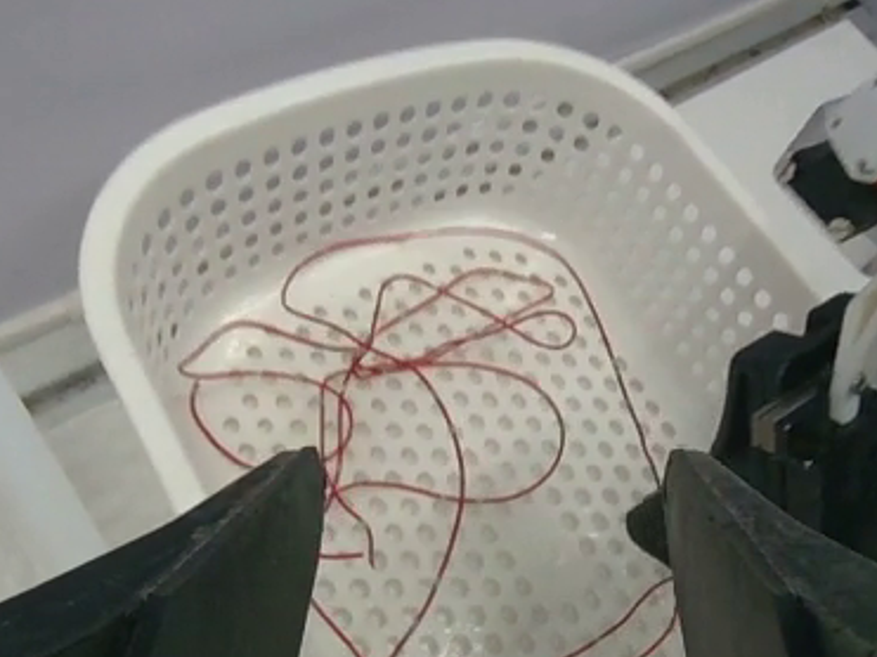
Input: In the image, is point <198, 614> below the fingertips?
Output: yes
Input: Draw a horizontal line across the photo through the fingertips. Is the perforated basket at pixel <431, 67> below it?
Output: no
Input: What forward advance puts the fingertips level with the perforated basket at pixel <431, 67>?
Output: about 0.224 m
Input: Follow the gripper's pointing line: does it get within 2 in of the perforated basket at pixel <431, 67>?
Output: no
